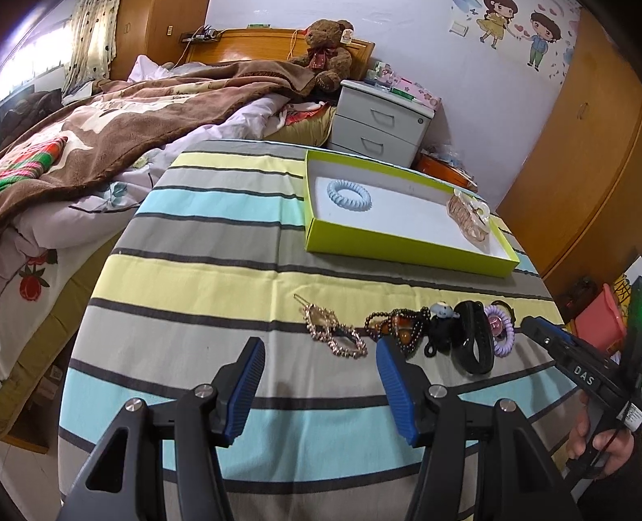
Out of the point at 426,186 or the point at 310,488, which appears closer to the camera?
the point at 310,488

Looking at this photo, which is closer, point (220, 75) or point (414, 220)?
point (414, 220)

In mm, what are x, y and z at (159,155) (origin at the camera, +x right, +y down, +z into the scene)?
(-316, -214, 390)

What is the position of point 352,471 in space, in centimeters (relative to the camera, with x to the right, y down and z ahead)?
(1.9, 11.9, 10.5)

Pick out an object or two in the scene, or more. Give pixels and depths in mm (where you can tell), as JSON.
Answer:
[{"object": "beaded bracelet", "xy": [399, 325]}, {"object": "brown blanket", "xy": [119, 119]}, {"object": "lime-green box", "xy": [405, 245], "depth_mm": 215}, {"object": "striped cloth", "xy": [209, 274], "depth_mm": 176}, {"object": "gold rhinestone clip", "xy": [335, 335], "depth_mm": 168}, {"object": "black wristband", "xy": [474, 341]}]

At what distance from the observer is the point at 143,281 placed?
6.15 inches

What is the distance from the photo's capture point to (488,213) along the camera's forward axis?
299mm

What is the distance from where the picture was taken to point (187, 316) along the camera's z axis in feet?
0.490

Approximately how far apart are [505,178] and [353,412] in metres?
1.612

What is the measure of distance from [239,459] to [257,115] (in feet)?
2.393

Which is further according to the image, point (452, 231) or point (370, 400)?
point (452, 231)

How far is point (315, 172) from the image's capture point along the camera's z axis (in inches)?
12.21

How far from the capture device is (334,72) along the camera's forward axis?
0.900m

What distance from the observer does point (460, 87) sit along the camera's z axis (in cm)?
98.7

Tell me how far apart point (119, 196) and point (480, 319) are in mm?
534

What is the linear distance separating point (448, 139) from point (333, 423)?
1.519 meters

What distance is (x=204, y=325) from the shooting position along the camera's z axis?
0.149m

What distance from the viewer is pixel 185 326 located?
0.144 m
